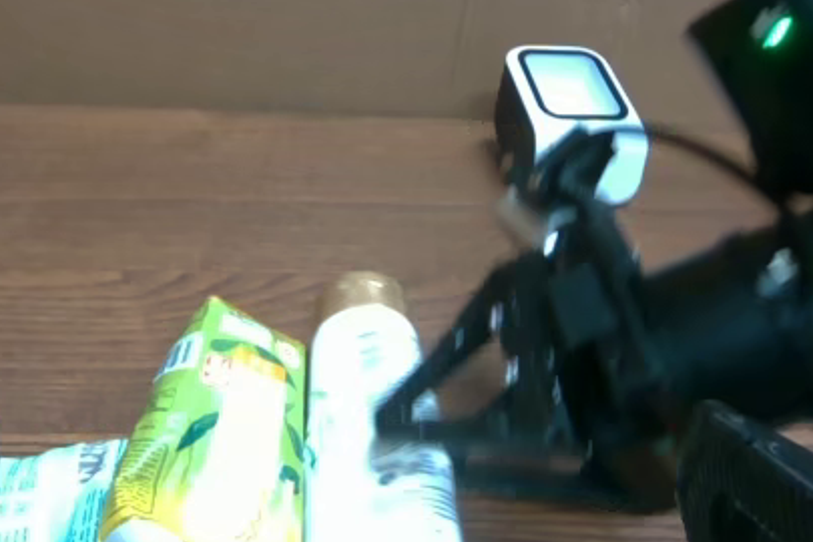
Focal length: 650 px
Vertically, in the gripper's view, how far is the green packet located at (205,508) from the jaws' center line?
Approximately 11.7 cm down.
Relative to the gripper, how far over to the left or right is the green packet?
Something like 4.0 cm to the left.
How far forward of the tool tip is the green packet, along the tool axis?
The green packet is 8.3 cm ahead.
